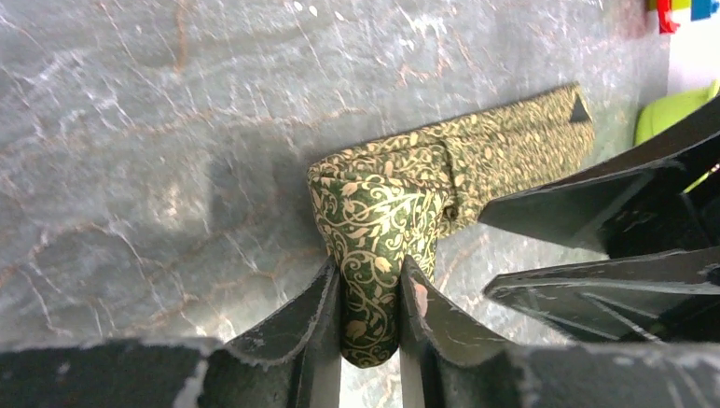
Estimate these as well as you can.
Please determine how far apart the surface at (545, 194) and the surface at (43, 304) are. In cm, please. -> Best guess: 19.3 cm.
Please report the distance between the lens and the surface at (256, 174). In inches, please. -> About 6.0 in.
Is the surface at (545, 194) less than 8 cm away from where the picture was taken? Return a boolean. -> False
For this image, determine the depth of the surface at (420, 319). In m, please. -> Around 0.087 m.
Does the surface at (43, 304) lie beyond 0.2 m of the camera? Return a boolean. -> False
